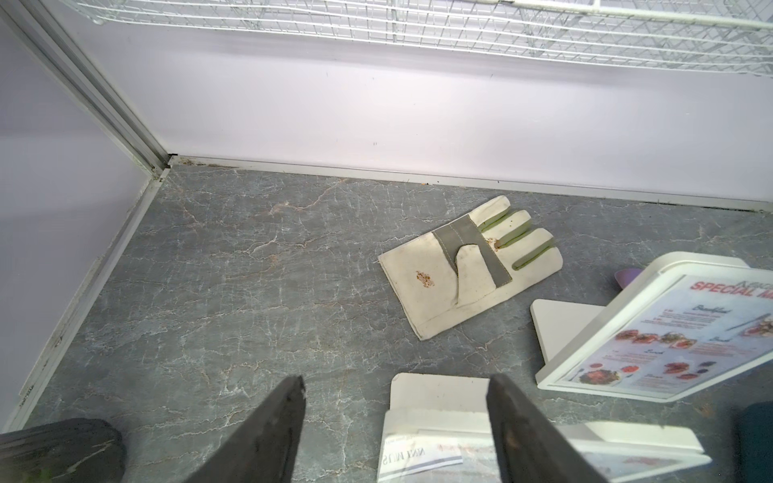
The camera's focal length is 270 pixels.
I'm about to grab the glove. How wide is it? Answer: roughly 5.3 in
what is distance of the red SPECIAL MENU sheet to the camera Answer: roughly 9.1 in
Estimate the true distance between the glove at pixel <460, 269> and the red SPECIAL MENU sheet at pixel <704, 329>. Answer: roughly 9.4 in
